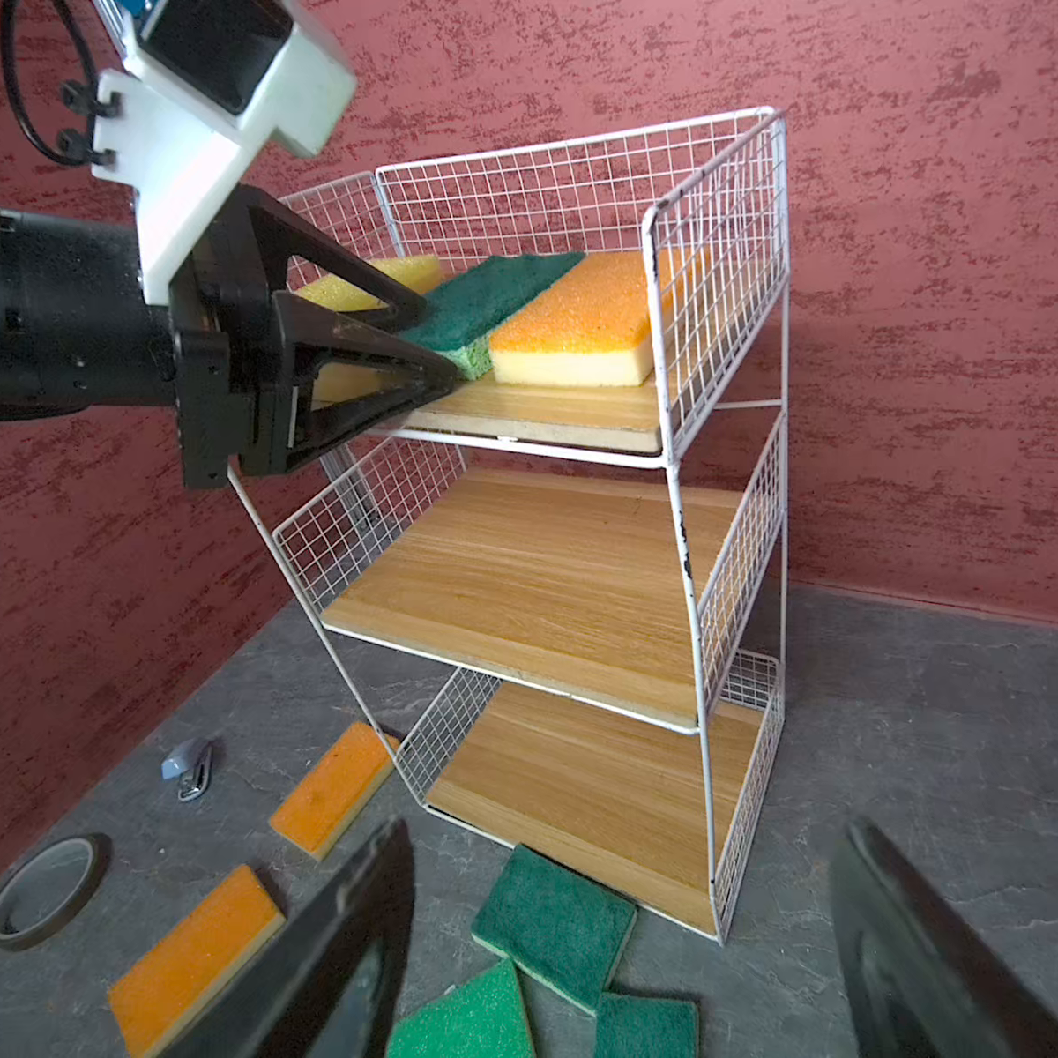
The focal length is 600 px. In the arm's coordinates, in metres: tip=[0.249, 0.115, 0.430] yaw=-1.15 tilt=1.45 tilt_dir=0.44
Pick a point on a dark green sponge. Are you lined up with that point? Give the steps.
Dark green sponge: at (549, 920)
Going straight down, the gripper lands: below the picture
Error right in the picture ≈ -0.114 m
Error up in the picture ≈ 0.171 m
Picture right, in the arm's axes = (cos(yaw), sin(yaw)) = (cos(-1.15), sin(-1.15)) = (0.408, -0.913)
Picture up, in the arm's axes = (-sin(yaw), cos(yaw)) = (0.913, 0.408)
Move = error right × picture right + error up × picture up = -0.114 × (0.408, -0.913) + 0.171 × (0.913, 0.408) = (0.110, 0.174) m
New position = tip + move = (0.249, 0.115) + (0.110, 0.174) = (0.359, 0.289) m
Length of the move = √(0.110² + 0.174²) = 0.206 m
Lined up (within 0.02 m)? 0.206 ≥ 0.02, so no
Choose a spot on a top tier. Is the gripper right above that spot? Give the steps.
Top tier: at (679, 192)
Going straight down, the gripper lands: below the picture
Error right in the picture ≈ 0.036 m
Error up in the picture ≈ 0.163 m
Picture right, in the arm's axes = (cos(yaw), sin(yaw)) = (cos(-1.15), sin(-1.15)) = (0.408, -0.913)
Picture up, in the arm's axes = (-sin(yaw), cos(yaw)) = (0.913, 0.408)
Move = error right × picture right + error up × picture up = 0.036 × (0.408, -0.913) + 0.163 × (0.913, 0.408) = (0.164, 0.034) m
New position = tip + move = (0.249, 0.115) + (0.164, 0.034) = (0.413, 0.149) m
Length of the move = √(0.164² + 0.034²) = 0.167 m
Lined up (within 0.02 m)? 0.167 ≥ 0.02, so no
